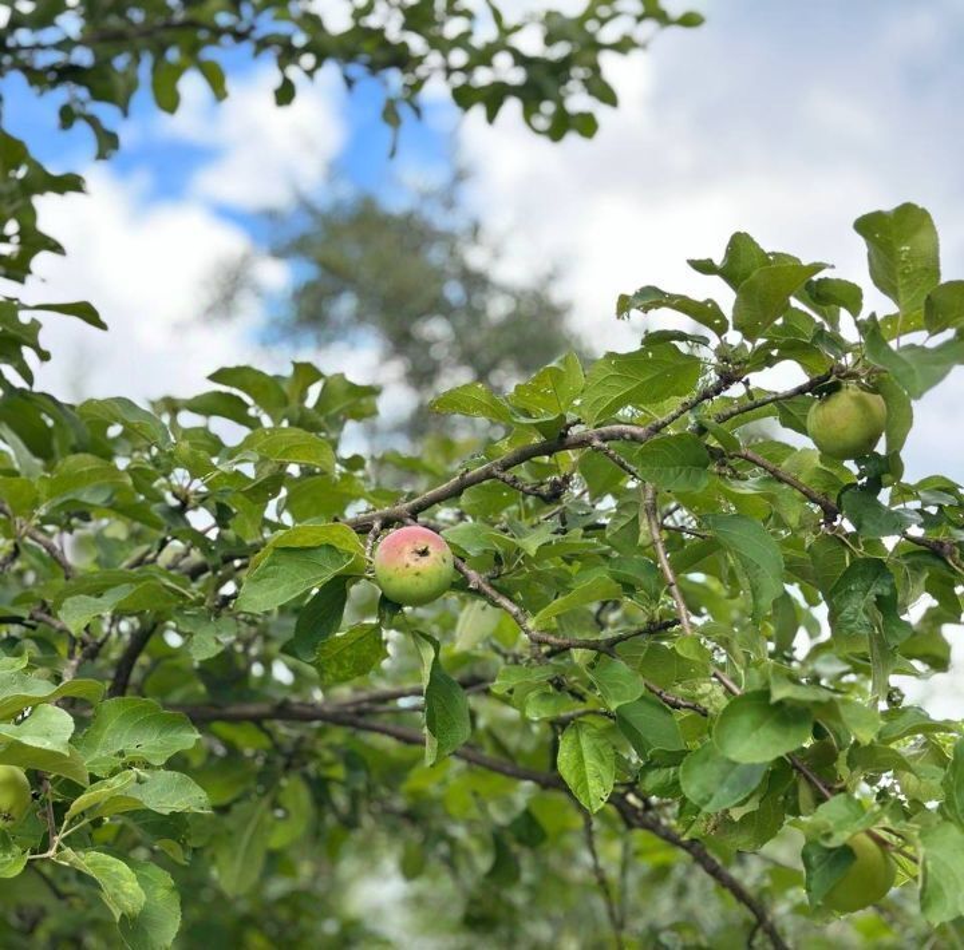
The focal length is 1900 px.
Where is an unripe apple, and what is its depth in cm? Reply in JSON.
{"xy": [848, 423], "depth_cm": 111.6}
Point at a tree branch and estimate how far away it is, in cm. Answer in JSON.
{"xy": [536, 454], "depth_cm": 121.1}
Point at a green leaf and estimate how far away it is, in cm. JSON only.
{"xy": [142, 795], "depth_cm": 111.1}
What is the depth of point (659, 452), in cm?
113.7
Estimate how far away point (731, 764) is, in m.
0.995
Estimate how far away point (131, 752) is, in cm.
113.2
